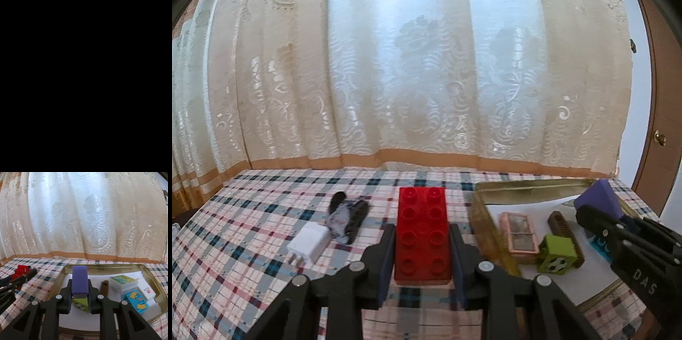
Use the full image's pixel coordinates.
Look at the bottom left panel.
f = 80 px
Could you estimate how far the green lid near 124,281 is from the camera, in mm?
Around 167 mm
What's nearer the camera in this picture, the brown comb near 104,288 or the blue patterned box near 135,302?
The blue patterned box
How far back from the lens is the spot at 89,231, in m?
Around 0.332 m
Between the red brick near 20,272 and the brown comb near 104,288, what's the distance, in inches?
Around 8.6 in
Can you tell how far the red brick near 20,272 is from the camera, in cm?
Around 14.0 cm
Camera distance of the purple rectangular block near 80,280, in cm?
Around 9.3 cm
